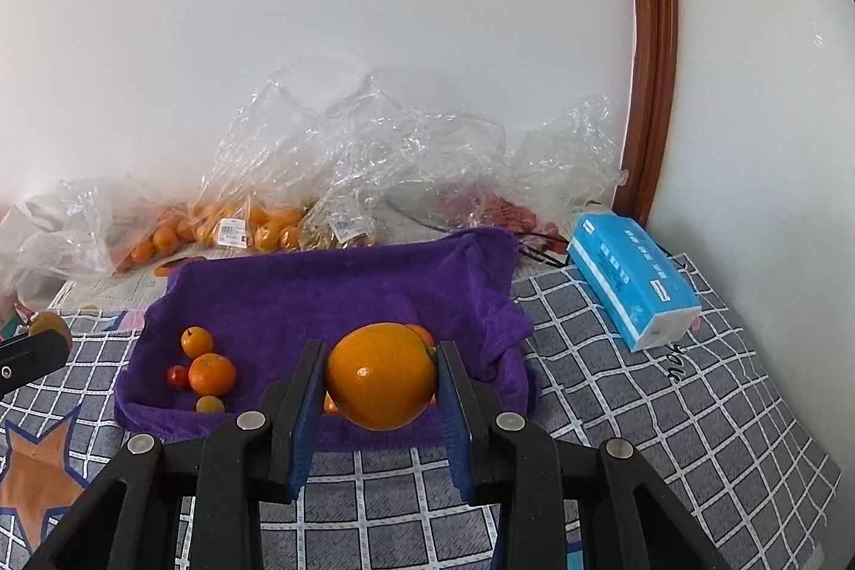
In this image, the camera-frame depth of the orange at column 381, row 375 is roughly 0.10 m.
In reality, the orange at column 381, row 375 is 0.03 m wide.
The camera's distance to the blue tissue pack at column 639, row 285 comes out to 0.28 m.
